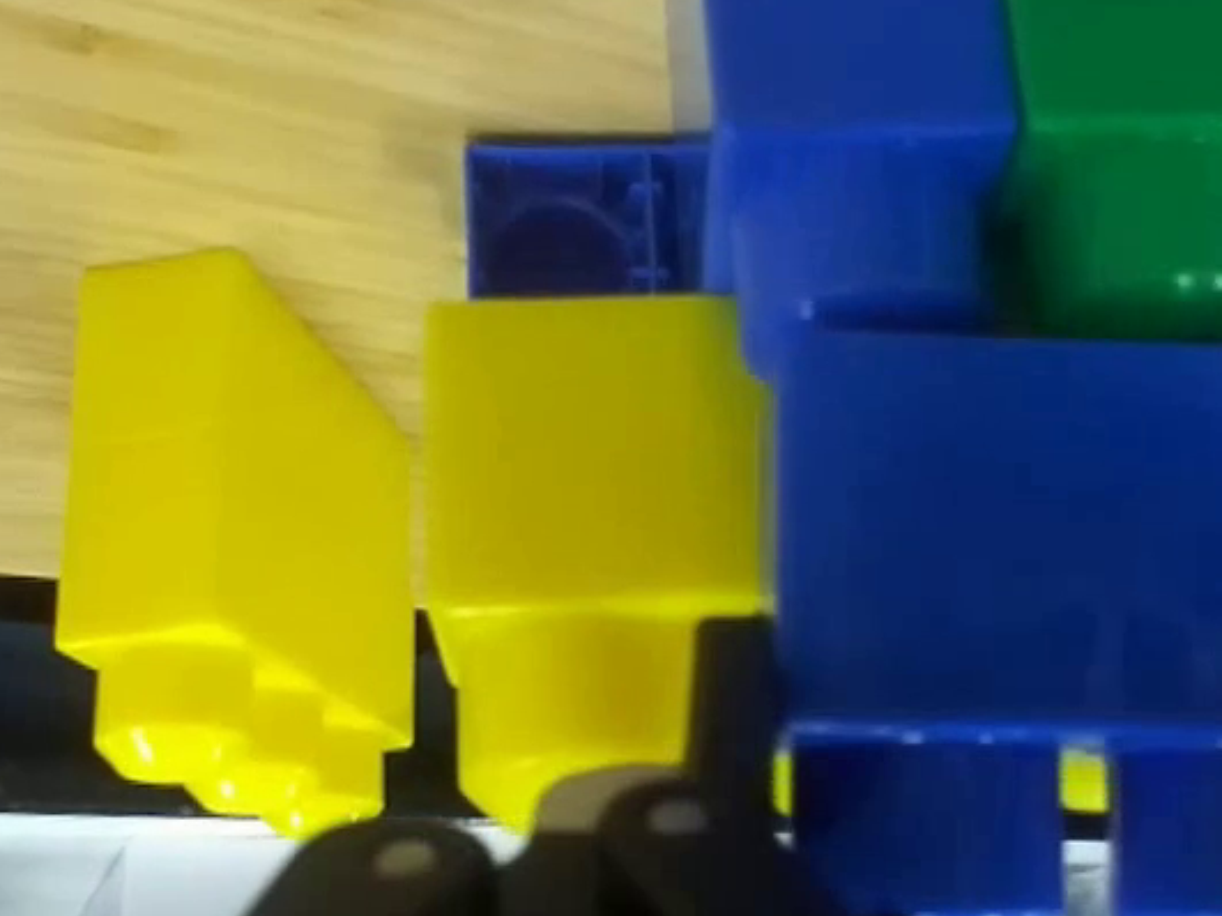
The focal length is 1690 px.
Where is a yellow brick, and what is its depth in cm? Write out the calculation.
Pixel: (231, 611)
Edge pixels: (234, 254), (234, 811)
Apparent size = 811 - 254 = 557 px
True size ≈ 10.7 cm
Depth = focal length * true size / apparent size = 1690 * 10.7 / 557 = 32.5 cm
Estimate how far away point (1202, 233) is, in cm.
16.6
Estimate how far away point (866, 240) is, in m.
0.17
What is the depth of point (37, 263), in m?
0.32
